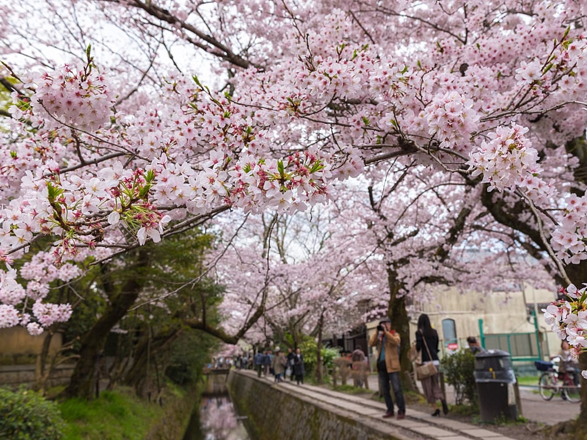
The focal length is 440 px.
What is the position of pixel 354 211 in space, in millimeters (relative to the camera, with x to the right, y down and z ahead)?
(1701, -232, 12211)

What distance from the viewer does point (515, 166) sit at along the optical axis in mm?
1989

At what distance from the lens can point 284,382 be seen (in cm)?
1706

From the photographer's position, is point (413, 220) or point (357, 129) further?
point (413, 220)

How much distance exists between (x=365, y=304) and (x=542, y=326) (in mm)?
8521

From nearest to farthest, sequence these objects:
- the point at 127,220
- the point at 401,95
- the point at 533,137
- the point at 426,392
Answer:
the point at 127,220 < the point at 401,95 < the point at 533,137 < the point at 426,392

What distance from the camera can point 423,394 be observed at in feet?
31.1

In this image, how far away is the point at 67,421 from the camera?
22.4ft

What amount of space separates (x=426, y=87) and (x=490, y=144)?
98cm

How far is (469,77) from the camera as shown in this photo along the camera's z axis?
3.45m

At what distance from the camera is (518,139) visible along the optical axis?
6.40ft

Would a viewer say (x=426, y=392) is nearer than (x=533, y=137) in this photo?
No

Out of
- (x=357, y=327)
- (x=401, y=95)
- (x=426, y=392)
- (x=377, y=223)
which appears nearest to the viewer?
(x=401, y=95)

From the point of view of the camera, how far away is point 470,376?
6863mm

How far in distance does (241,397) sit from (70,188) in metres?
26.4

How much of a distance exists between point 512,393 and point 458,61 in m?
4.61

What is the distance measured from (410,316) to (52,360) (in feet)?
63.0

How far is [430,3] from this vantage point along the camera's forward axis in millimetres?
5145

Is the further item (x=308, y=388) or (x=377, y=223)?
(x=308, y=388)

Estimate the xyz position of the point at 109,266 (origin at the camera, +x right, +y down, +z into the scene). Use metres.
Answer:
(-3.59, 0.90, 8.55)

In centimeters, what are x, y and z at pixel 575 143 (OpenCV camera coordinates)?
(359, -98, 559)

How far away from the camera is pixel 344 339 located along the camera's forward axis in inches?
1350

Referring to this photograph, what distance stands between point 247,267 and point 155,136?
12.7 m
